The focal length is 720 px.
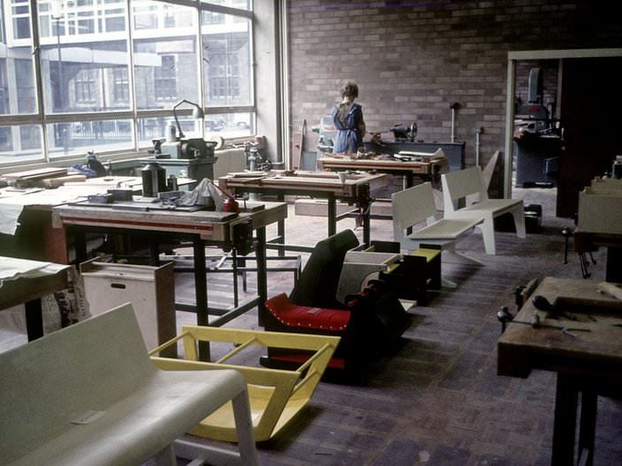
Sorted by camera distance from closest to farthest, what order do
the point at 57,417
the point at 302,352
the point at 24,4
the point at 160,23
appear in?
the point at 57,417 < the point at 302,352 < the point at 24,4 < the point at 160,23

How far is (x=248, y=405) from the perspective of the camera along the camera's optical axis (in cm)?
260

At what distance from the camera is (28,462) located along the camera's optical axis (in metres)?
2.04

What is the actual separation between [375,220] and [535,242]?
217 cm

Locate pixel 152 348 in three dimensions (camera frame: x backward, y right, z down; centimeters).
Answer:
(-407, -90, 65)

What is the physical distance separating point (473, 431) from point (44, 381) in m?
1.95

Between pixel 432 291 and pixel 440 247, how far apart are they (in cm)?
46

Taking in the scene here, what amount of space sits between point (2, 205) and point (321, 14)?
606cm

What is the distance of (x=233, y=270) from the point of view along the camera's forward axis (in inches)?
199

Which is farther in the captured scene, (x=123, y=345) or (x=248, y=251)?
(x=248, y=251)

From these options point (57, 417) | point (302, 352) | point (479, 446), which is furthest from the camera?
point (302, 352)

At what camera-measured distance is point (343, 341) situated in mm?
3863

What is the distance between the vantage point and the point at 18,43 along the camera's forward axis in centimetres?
649

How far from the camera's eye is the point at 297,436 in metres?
3.29

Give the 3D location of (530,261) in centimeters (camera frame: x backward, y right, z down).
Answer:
(-671, 206, 26)

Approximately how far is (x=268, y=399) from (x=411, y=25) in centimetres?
695

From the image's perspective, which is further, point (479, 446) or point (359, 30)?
point (359, 30)

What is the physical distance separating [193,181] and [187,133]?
10.3 ft

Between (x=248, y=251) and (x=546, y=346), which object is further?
(x=248, y=251)

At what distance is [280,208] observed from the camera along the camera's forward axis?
4539mm

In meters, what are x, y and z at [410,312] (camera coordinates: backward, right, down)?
(-5.14, 0.72, 0.57)

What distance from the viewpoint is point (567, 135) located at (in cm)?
872

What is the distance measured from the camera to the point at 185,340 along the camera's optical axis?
359 cm
